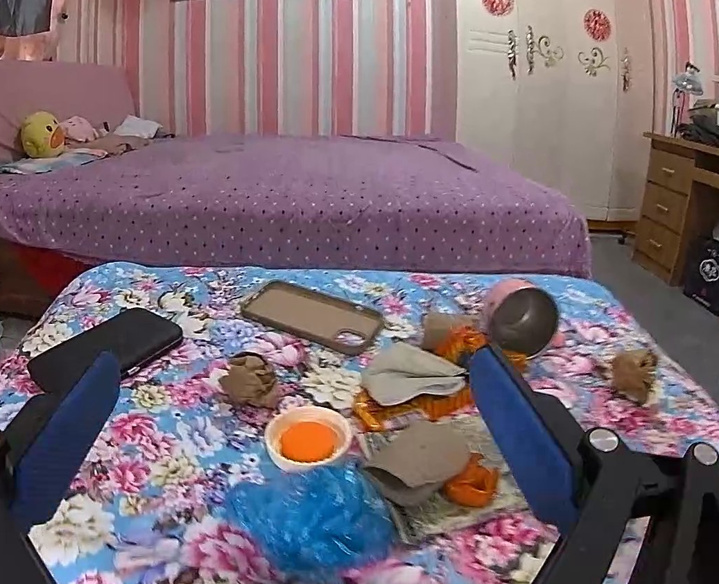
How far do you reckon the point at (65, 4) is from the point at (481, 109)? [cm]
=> 253
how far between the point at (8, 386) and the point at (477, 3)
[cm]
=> 263
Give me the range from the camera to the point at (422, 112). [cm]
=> 281
